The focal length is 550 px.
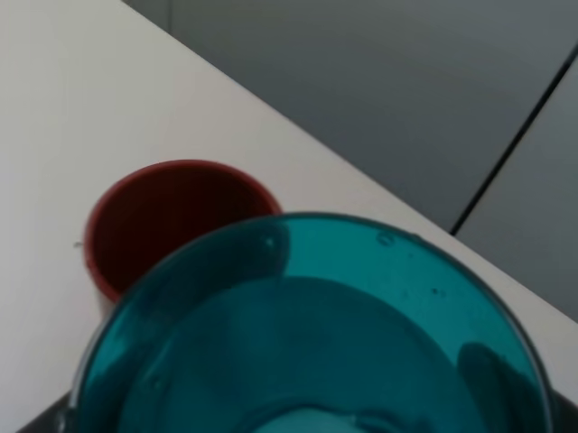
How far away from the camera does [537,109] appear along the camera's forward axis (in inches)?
15.81

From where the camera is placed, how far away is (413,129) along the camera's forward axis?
0.487 metres

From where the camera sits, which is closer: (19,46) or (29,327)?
(29,327)

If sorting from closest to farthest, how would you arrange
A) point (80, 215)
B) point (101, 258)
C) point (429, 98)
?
point (101, 258) < point (80, 215) < point (429, 98)

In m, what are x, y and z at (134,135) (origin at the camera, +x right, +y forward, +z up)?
(-0.106, 0.372, 0.055)

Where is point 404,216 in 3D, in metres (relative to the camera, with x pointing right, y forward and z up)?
(0.073, 0.355, 0.001)

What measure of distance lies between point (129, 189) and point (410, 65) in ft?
0.971

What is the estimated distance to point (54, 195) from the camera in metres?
0.336

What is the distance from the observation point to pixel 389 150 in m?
0.519

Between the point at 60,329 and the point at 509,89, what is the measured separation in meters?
0.342

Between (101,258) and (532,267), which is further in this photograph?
(532,267)

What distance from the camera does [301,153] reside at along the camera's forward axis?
0.375m

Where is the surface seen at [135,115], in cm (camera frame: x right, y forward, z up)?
(-10.7, 38.3, 7.1)

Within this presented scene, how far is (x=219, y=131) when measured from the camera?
38.1 centimetres

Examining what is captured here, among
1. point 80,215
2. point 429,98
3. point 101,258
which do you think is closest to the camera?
point 101,258

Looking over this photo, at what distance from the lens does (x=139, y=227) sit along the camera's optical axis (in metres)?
0.257

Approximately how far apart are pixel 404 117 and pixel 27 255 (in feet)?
1.062

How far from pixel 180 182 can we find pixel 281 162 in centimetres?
12.2

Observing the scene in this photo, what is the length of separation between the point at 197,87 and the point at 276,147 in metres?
0.082

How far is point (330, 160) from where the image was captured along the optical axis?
376 millimetres

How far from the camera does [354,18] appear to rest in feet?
1.548

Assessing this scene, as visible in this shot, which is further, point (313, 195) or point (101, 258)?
point (313, 195)

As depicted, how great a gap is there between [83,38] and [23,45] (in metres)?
0.043
